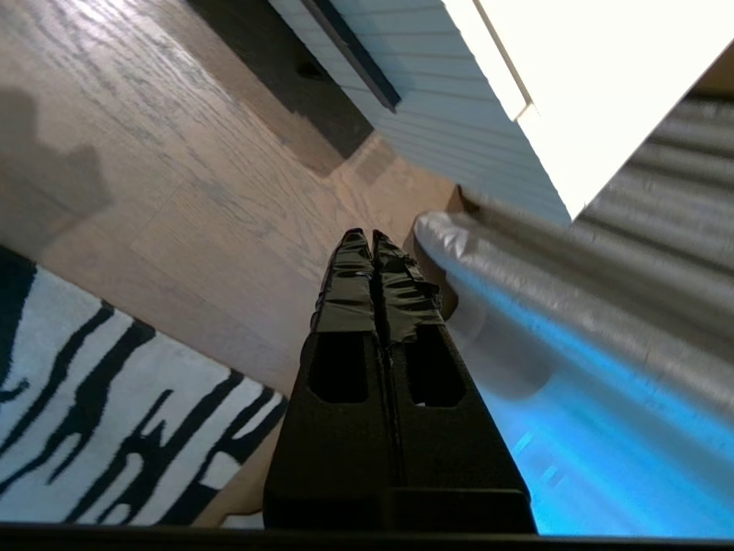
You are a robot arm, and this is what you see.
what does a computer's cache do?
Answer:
it keeps recently or often used data close at hand so it can be fetched faster.
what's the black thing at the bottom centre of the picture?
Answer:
it's a gripper with two black fingers, with shiny dark tape wrapped around the tips.
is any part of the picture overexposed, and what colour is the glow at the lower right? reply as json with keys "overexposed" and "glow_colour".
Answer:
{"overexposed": true, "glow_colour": "blue"}
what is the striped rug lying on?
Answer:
it's lying on the wooden floor.
Tell which is farther away: the point at (290,118) or the point at (725,260).
Answer:
The point at (290,118).
